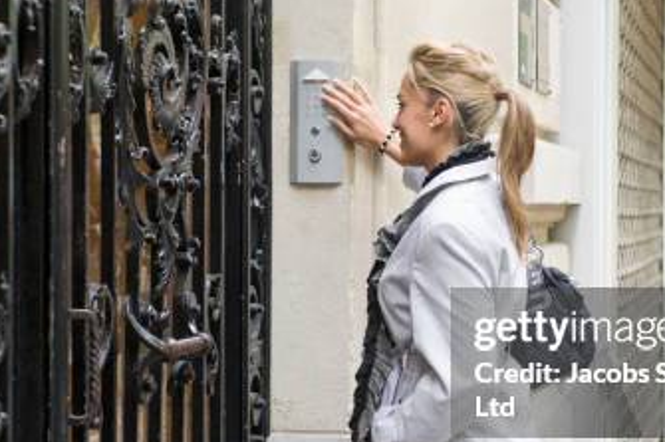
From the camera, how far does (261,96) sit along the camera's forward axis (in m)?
3.85

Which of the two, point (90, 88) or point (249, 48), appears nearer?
point (90, 88)

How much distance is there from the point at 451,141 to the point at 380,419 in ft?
1.92

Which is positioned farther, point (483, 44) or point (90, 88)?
point (483, 44)

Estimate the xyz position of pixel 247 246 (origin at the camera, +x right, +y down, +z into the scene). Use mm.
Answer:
(-179, 54, 3667)

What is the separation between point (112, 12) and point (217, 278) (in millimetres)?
794

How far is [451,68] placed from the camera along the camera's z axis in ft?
11.6

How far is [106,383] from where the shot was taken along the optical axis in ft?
9.59

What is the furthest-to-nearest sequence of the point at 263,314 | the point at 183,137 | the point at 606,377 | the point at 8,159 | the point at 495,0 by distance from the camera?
the point at 606,377 > the point at 495,0 > the point at 263,314 > the point at 183,137 > the point at 8,159

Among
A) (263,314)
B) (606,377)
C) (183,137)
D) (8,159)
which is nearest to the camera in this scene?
(8,159)

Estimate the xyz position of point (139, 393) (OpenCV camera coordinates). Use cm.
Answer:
(-34, 30, 306)

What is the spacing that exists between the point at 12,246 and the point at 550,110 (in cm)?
352

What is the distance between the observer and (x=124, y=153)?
296 centimetres

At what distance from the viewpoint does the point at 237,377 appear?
367 cm

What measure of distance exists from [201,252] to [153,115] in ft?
1.33

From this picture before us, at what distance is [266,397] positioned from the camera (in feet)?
12.9

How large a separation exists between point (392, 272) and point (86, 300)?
860 millimetres

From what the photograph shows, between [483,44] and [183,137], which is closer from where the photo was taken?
[183,137]

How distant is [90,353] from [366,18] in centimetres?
152

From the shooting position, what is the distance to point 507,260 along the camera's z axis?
3463 mm

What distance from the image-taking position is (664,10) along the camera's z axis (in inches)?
419

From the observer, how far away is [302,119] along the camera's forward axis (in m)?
3.95

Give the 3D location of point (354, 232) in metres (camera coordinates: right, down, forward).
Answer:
(0.05, 0.03, 4.01)
